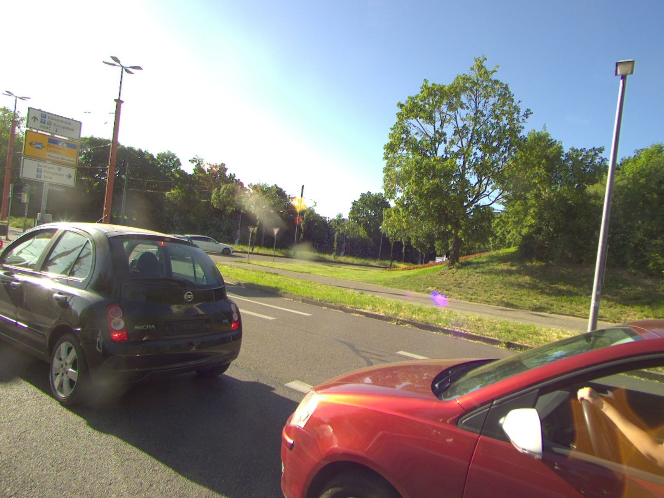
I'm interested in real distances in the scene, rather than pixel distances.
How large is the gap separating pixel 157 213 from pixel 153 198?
6427mm

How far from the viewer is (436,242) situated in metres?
44.7

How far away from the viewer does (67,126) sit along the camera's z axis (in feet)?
69.8

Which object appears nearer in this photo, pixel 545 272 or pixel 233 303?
pixel 233 303

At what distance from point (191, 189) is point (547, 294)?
67.8 m

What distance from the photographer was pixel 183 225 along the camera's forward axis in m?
72.6

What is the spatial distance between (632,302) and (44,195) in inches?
2817

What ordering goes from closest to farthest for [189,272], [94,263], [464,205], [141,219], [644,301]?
[189,272], [94,263], [644,301], [464,205], [141,219]

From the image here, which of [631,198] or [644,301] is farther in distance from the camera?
[631,198]

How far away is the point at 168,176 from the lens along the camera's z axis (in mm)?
69085

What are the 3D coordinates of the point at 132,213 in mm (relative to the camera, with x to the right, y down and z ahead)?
(-31935, -5417, 67476)

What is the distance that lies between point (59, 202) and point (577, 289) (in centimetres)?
6966

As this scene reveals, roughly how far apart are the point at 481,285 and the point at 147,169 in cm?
6013

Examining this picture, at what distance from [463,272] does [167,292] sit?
66.8 feet

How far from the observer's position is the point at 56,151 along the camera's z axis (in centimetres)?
2105

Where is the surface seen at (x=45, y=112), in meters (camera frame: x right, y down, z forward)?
(-13.87, -6.36, 20.77)

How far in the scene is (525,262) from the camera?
21.2 meters

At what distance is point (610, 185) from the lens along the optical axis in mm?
8976

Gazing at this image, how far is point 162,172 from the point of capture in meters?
72.6

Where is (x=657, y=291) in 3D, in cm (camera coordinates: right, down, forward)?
(1289, 162, 1556)

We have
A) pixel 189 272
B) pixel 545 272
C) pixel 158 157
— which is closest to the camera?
pixel 189 272

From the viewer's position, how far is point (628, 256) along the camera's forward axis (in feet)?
57.5

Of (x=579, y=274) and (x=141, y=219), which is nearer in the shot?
(x=579, y=274)
